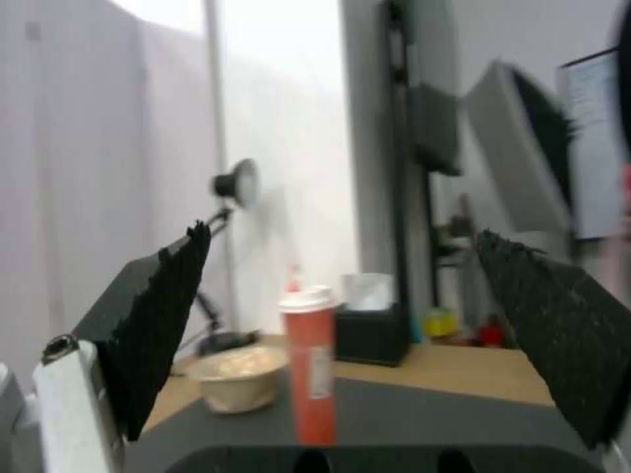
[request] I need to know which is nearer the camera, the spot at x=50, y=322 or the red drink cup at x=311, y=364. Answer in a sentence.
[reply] The spot at x=50, y=322 and the red drink cup at x=311, y=364 differ in depth, and the closer of them is the red drink cup at x=311, y=364.
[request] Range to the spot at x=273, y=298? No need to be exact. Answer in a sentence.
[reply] The picture puts the spot at x=273, y=298 at a depth of 1.15 m.
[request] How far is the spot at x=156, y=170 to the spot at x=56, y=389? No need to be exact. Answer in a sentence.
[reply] The distance separating the spot at x=156, y=170 and the spot at x=56, y=389 is roughly 1.49 m.
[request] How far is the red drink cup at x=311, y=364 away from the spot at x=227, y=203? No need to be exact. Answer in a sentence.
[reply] From the red drink cup at x=311, y=364 to the spot at x=227, y=203 it is 0.66 m.
